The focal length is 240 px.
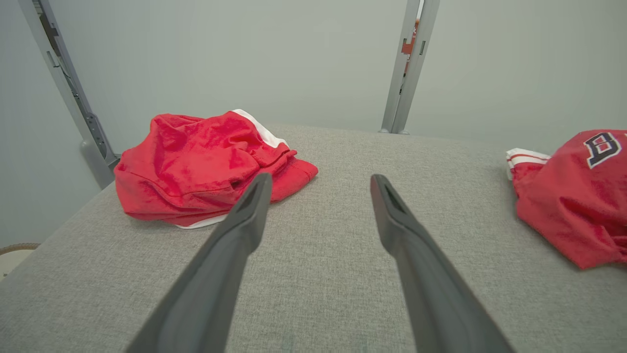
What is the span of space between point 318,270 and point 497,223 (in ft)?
0.648

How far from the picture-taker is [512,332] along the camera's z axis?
0.541ft

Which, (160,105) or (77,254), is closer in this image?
(77,254)

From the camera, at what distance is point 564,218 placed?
20.9 cm

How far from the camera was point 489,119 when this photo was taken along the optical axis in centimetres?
71.2

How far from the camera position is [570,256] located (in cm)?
20.7

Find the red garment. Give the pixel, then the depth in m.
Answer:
(205, 162), 0.252 m

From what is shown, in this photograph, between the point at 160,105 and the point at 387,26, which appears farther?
the point at 160,105

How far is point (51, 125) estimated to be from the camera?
0.505m

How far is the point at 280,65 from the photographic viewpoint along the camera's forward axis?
2.205ft

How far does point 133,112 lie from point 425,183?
890mm

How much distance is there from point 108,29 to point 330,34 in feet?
2.023

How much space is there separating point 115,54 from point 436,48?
901 mm

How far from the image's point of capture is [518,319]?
0.171 m

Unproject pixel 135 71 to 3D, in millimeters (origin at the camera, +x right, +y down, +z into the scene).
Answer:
(-527, -293, 696)

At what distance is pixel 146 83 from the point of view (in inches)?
28.18

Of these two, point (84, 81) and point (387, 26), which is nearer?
point (387, 26)

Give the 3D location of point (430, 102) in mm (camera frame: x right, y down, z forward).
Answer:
(349, -197, 700)
